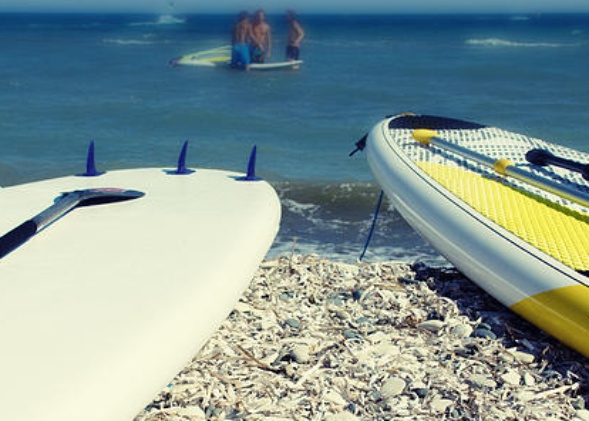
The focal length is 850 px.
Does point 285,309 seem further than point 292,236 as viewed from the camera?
No

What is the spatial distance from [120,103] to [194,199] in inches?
471

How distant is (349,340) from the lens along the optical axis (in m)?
3.55

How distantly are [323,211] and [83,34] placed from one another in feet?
148

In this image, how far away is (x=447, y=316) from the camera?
12.5 ft

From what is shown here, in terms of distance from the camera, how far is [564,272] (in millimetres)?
3291

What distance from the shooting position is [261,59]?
2244 cm

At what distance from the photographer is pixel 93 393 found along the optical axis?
2.16 m

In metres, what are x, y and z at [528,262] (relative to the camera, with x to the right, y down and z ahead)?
(0.95, 0.21, 3.46)

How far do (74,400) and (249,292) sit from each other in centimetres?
227

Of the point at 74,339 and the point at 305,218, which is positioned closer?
the point at 74,339

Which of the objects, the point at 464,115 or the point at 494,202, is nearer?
the point at 494,202

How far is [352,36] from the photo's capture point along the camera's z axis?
48.9 metres

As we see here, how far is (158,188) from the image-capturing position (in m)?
4.47

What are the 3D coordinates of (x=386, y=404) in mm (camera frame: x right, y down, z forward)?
(318, 674, 2923)

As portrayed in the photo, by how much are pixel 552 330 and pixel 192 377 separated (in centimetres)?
136

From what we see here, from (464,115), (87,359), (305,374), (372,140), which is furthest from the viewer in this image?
(464,115)

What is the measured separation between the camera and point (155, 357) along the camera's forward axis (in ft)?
8.11

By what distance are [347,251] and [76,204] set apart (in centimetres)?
304

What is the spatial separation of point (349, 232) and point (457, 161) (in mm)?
2498

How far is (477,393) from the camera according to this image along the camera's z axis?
3.01 meters

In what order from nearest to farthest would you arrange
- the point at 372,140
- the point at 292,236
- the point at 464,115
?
the point at 372,140 < the point at 292,236 < the point at 464,115

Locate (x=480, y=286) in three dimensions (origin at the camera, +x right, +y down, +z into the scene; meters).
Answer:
(0.84, 0.35, 3.87)
